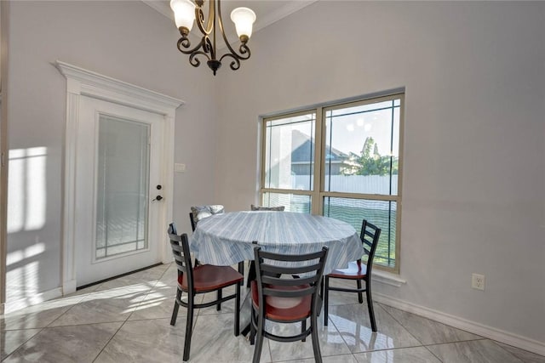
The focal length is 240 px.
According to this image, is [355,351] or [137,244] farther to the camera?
[137,244]

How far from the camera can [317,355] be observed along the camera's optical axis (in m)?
1.33

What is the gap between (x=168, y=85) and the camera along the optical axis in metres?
3.05

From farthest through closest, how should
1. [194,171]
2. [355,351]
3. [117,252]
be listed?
[194,171] → [117,252] → [355,351]

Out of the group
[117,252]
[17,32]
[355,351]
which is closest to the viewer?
[355,351]

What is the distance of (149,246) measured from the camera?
2998mm

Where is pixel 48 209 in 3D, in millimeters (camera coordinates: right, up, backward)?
(-2020, -254, -2133)

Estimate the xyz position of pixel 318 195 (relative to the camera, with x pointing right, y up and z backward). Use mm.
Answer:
(541, -172, -2803)

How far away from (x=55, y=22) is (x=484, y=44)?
11.9 ft

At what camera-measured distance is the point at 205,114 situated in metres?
3.53

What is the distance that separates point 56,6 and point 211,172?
7.66 feet

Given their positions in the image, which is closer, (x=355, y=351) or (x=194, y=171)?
(x=355, y=351)

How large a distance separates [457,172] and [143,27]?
361 cm

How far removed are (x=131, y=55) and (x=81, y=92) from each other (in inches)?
29.3

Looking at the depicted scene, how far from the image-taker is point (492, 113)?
1.79 metres

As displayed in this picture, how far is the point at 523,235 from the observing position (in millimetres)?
1690

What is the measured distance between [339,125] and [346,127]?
0.28 ft

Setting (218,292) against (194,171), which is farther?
(194,171)

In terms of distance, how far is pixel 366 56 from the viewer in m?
2.36

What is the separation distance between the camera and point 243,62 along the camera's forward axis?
133 inches

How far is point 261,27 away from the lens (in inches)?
125

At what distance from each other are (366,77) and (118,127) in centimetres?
272

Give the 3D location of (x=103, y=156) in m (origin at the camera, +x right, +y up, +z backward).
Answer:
(-1.82, 0.27, -2.55)
